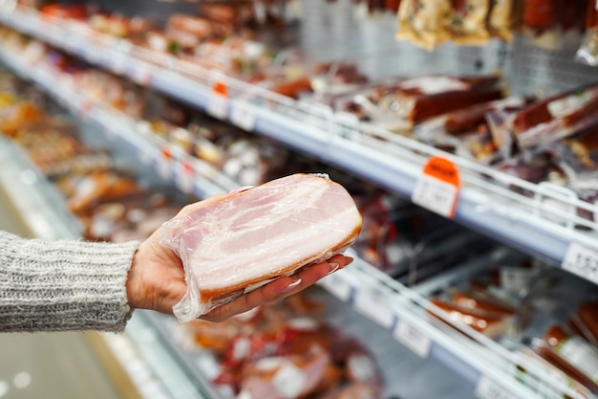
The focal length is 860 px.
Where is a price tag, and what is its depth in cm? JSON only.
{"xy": [437, 187], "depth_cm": 124.4}
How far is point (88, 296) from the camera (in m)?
1.15
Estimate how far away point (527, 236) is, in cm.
112.7
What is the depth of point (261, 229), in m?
1.11
